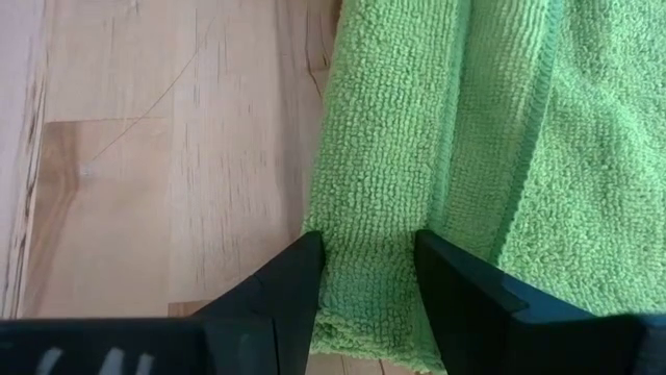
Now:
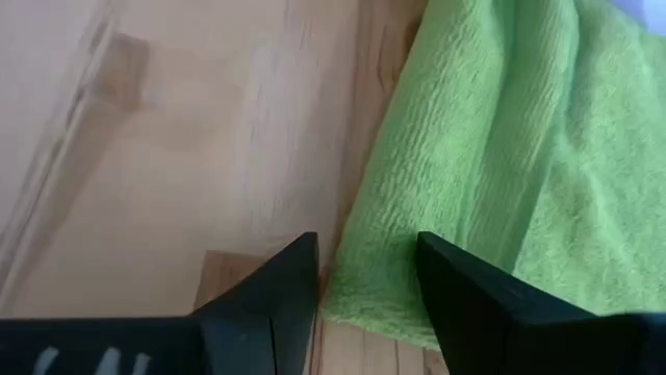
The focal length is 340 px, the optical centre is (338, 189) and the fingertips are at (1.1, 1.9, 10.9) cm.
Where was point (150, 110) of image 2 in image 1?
[91, 184]
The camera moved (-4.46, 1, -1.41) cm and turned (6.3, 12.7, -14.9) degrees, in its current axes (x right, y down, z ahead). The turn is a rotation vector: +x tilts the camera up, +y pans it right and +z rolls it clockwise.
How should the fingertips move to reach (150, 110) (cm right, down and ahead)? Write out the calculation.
In image 1: (91, 184)
Lens distortion: small
Without the rotation = (91, 184) rotated by (-6.3, -12.7, 14.9) degrees = (-38, 136)
Disparity in x = -38 - 150 = -188 px
Pixels from centre = -38 - 338 = -376 px
Depth = (focal length * move right - pixels from centre * move ahead) / disparity = (340 * (-4.46) - (-376) * (-1.41)) / (-188) = (-1516.4 - 530.16) / (-188) = -2046.56 / (-188) = 10.9 cm
Right of the camera = (x - centre x) * depth / focal length = (150 - 338) * 10.9 / 340 = -6.0 cm
Down from the camera = (y - centre y) * depth / focal length = (110 - 189) * 10.9 / 340 = -2.5 cm
From the fingertips = (right, down, depth) - fingertips = (-6.0, -2.5, 10.9) - (1.1, 1.9, 10.9) = (-7.1, -4.4, 0.0) cm
If I closed now, would that point be between the fingertips? no
